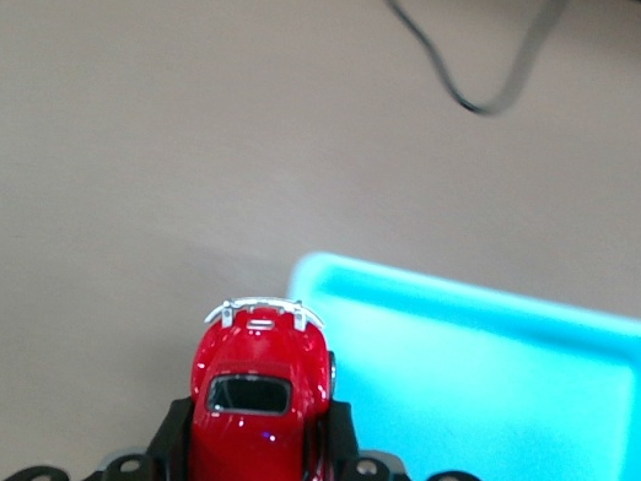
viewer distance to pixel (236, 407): 135 millimetres.
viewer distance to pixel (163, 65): 355 millimetres.
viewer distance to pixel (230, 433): 130 millimetres.
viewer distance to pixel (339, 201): 341 millimetres.
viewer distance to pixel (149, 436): 311 millimetres.
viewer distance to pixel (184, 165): 343 millimetres.
